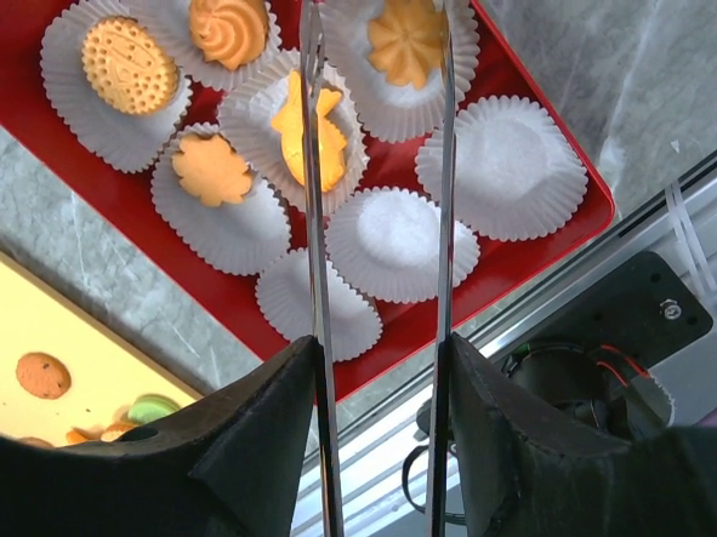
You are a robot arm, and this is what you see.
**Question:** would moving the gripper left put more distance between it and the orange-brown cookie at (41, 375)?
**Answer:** No

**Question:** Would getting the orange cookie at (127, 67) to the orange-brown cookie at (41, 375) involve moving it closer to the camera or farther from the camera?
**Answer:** Farther

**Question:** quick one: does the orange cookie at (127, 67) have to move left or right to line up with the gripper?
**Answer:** Right

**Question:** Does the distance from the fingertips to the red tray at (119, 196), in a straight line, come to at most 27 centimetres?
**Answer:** Yes

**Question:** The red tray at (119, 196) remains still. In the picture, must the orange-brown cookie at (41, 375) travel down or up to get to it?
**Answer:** Up

